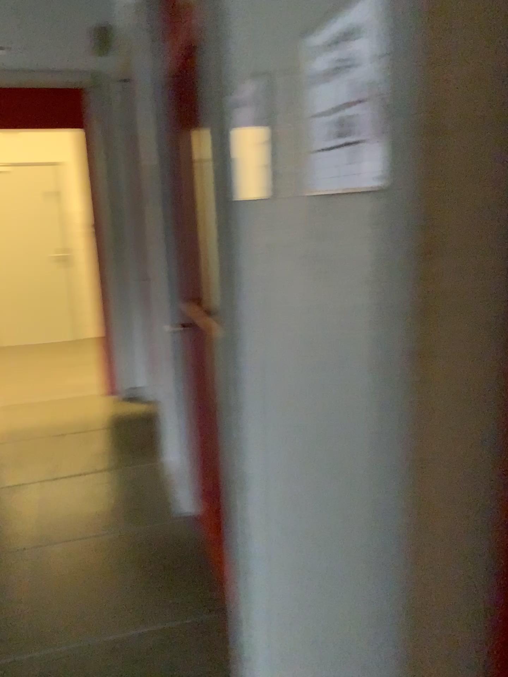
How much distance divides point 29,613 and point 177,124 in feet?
6.05

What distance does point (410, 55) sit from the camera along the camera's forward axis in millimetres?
613

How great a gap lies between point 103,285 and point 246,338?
351 cm

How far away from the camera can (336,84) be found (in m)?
0.67

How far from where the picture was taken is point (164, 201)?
6.55 feet

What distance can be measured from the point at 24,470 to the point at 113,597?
1.42 m

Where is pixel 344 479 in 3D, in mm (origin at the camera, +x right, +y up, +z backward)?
(118, -192, -735)

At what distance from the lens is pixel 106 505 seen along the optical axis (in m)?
2.90

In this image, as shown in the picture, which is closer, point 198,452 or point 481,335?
point 481,335

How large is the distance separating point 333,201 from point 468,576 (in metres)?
0.46

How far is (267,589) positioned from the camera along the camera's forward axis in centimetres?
111

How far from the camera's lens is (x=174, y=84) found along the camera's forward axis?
147 centimetres

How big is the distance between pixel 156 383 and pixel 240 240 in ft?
5.80

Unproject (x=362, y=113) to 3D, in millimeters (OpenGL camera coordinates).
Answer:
(123, 245, -637)

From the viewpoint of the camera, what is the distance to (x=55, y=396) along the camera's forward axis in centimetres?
461

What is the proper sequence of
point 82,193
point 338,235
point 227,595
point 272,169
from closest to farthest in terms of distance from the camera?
point 338,235
point 272,169
point 227,595
point 82,193

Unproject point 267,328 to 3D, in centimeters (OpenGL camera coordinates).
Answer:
(2, 1, -96)

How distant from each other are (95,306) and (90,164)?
108cm

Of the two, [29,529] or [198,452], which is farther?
[29,529]

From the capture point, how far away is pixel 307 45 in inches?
27.8

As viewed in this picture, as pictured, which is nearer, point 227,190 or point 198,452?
point 227,190

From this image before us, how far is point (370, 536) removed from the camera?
25.9 inches

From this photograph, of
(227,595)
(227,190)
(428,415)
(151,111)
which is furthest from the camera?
(151,111)
